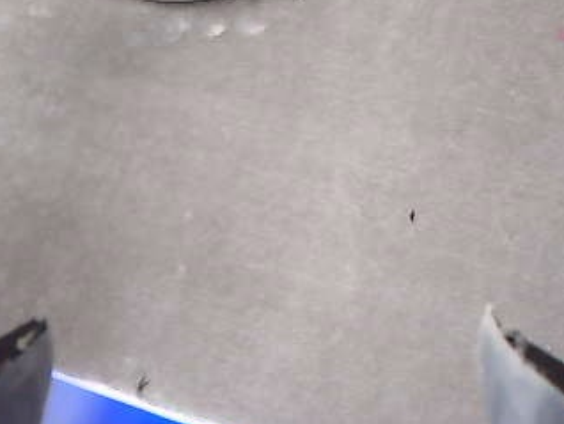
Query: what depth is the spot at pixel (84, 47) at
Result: 50.4 centimetres.
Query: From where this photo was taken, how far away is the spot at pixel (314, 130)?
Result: 44.1 centimetres.
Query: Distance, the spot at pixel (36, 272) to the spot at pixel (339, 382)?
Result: 18.2 centimetres.
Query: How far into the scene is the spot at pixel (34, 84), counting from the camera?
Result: 50.1 centimetres.
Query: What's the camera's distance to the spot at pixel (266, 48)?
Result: 47.1 centimetres.
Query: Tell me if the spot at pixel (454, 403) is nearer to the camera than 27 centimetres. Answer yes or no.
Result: No.
